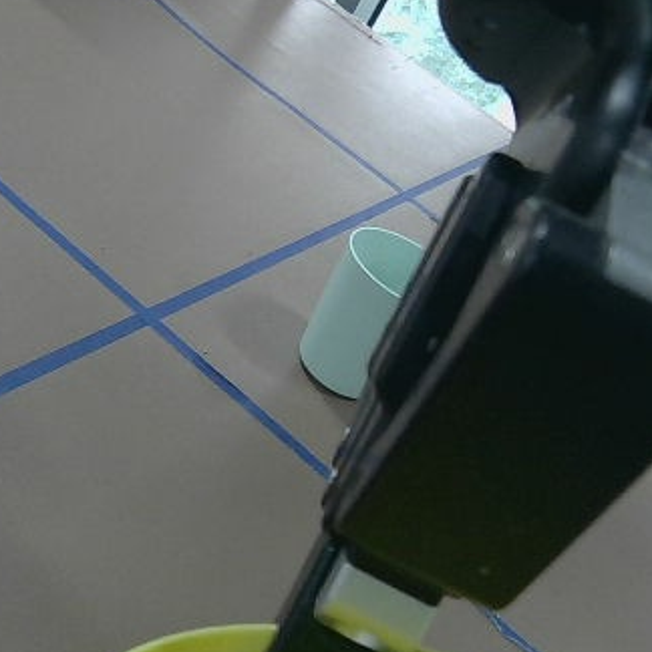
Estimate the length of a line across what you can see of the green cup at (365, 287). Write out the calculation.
Real size ≈ 10.1 cm
Endpoints: (322, 384), (391, 232)
Apparent size = √((391 − 322)² + (384 − 232)²) = 167 px
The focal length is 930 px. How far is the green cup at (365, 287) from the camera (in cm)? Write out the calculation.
Distance = focal length × real size ÷ apparent size = 930 × 10.1 ÷ 167 = 56.2 cm
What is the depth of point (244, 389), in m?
0.530
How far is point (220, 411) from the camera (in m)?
0.506
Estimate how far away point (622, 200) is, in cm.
11.7
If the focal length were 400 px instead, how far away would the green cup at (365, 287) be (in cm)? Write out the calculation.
Distance = focal length × real size ÷ apparent size = 400 × 10.1 ÷ 167 = 24.2 cm
